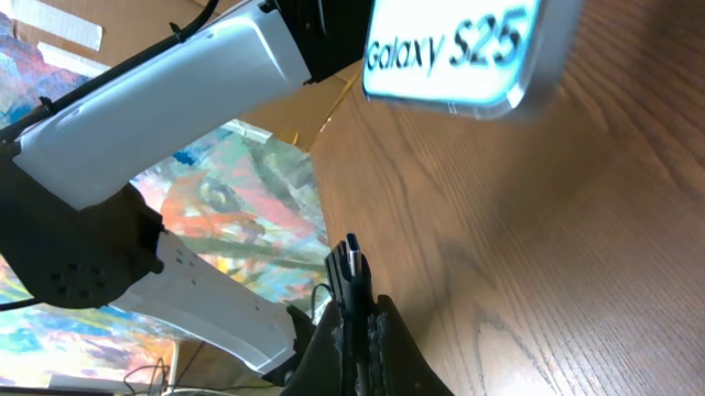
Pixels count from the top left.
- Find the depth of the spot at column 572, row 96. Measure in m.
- 0.379m
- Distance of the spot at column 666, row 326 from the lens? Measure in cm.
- 26.7cm
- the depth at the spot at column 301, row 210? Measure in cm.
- 111.6cm
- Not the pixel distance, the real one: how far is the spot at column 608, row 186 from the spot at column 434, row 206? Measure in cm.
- 21.4cm
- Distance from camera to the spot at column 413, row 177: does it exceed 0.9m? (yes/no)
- no
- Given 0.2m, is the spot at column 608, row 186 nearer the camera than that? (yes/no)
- no
